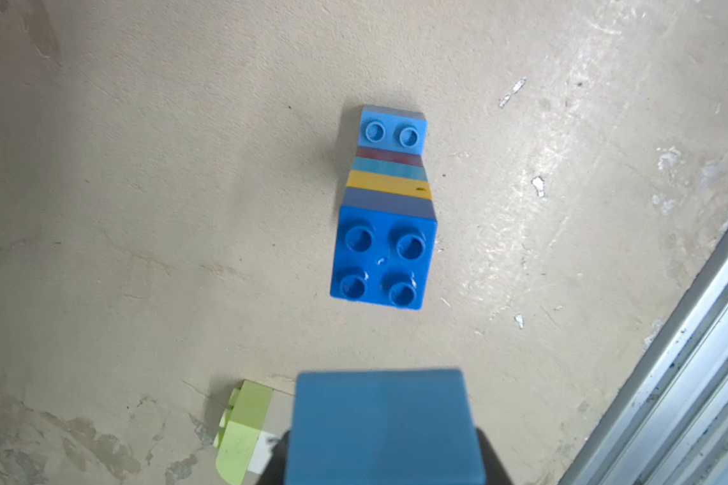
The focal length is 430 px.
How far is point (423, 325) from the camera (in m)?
0.26
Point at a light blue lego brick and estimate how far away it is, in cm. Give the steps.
Pixel: (384, 475)
Edges: (285, 476), (484, 471)
Span in the image = sqrt((484 - 285)^2 + (476 - 471)^2) = 199 px
Physical span: about 3.2 cm
Distance = focal length * physical span / span in the image = 430 * 3.2 / 199 = 6.9 cm
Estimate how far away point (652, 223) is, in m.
0.24
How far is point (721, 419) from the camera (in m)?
0.28
